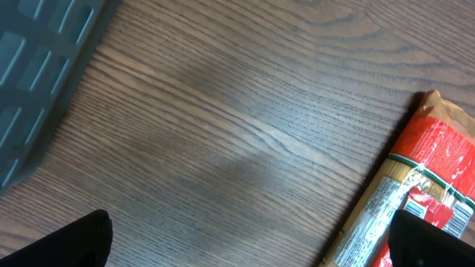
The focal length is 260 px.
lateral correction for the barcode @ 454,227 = right
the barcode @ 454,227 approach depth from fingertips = 3 inches
